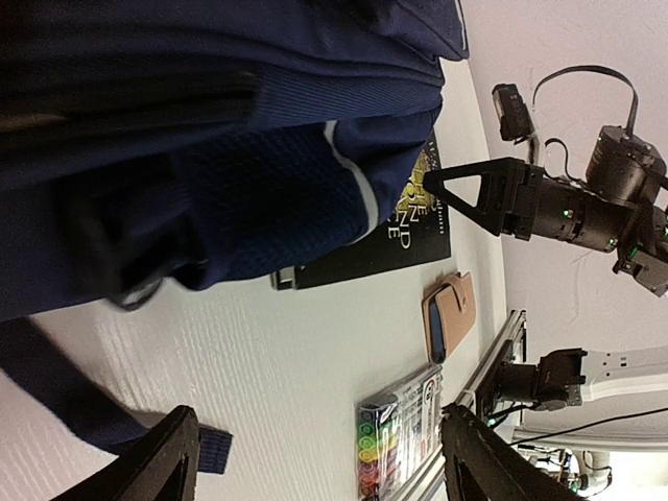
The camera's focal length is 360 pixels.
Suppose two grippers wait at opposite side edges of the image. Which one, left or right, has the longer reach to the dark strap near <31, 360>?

right

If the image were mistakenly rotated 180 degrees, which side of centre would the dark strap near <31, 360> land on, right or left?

right

